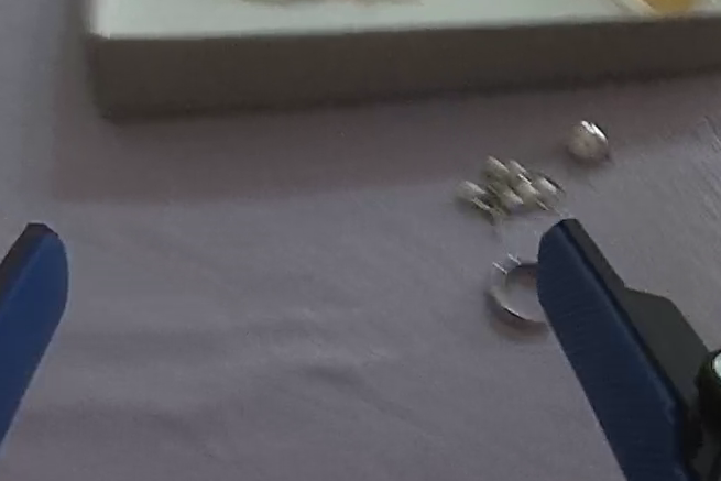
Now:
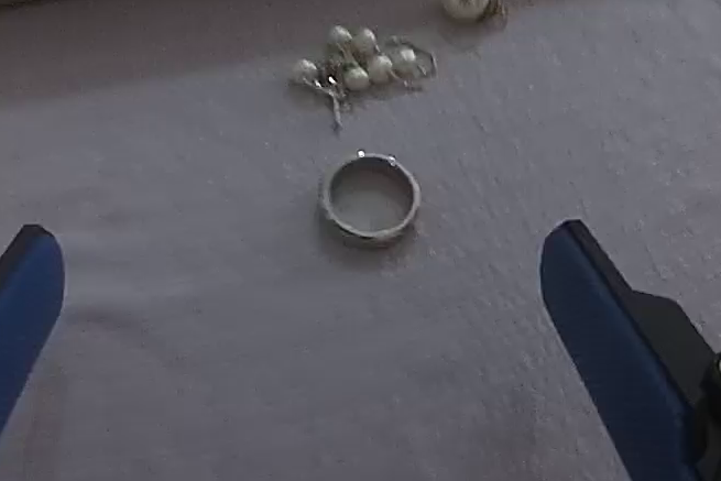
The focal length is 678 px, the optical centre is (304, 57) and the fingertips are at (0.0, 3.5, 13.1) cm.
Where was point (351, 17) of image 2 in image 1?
[499, 150]
